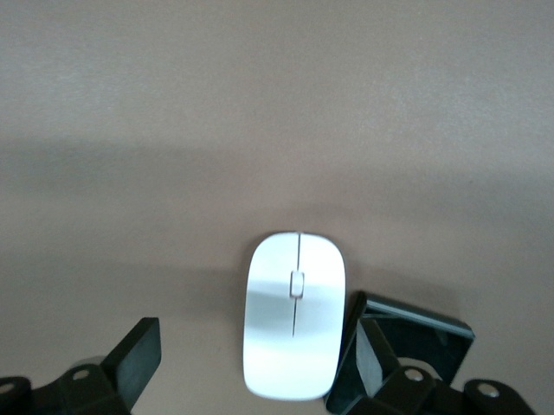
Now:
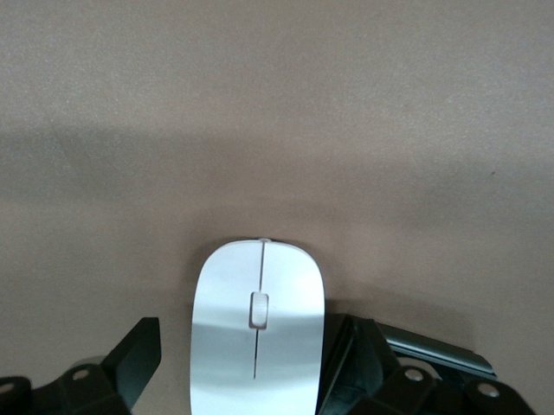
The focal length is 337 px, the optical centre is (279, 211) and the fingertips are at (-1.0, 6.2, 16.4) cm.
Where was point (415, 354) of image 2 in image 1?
[413, 319]
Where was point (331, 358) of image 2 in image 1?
[350, 321]
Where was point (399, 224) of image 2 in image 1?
[400, 221]
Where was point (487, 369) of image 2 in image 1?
[469, 332]
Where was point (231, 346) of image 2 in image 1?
[276, 310]
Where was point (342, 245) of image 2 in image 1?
[357, 237]
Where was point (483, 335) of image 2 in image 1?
[466, 306]
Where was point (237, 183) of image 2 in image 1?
[278, 190]
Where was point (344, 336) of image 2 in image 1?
[358, 305]
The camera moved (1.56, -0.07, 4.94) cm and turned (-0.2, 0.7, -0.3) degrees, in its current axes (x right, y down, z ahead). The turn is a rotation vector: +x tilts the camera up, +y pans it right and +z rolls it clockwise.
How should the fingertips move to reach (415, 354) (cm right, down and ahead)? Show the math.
Same point in image 1: (413, 319)
Lens distortion: small
Corrected for the turn = (413, 319) rotated by (0.2, -0.7, 0.3) degrees = (408, 318)
Disparity in y = 318 - 354 = -36 px
Pixels from centre = 318 - 211 = 107 px
Depth = (focal length × move down - pixels from centre × move ahead) / disparity = (337 × (-0.07) - 107 × 4.94) / (-36) = (-23.59 - 528.58) / (-36) = -552.17 / (-36) = 15.3 cm
Right of the camera ≈ 6.3 cm
Down from the camera ≈ 6.7 cm
From the fingertips = (right, down, depth) - fingertips = (6.3, 6.7, 15.3) - (-1.0, 6.2, 16.4) = (7.3, 0.5, -1.1) cm
Would closing now pinch that exact spot? no
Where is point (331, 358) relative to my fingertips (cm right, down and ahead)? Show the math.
Same point in image 1: (350, 321)
Lens distortion: small
Corrected for the turn = (350, 321) rotated by (0.2, -0.7, 0.3) degrees = (345, 320)
Disparity in y = 320 - 358 = -38 px
Pixels from centre = 320 - 211 = 109 px
Depth = (focal length × move down - pixels from centre × move ahead) / disparity = (337 × (-0.07) - 109 × 4.94) / (-38) = (-23.59 - 538.46) / (-38) = -562.05 / (-38) = 14.8 cm
Right of the camera = (x - centre x) × depth / focal length = (331 - 279) × 14.8 / 337 = 2.3 cm
Down from the camera = (y - centre y) × depth / focal length = (358 - 211) × 14.8 / 337 = 6.5 cm
From the fingertips = (right, down, depth) - fingertips = (2.3, 6.5, 14.8) - (-1.0, 6.2, 16.4) = (3.3, 0.3, -1.6) cm
Would closing now pinch that exact spot? maybe
